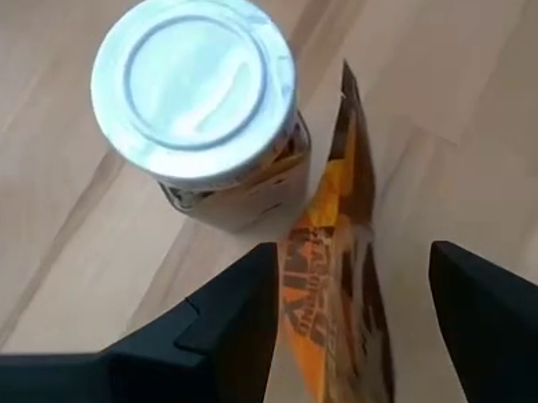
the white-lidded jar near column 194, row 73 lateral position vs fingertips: left: 34 millimeters
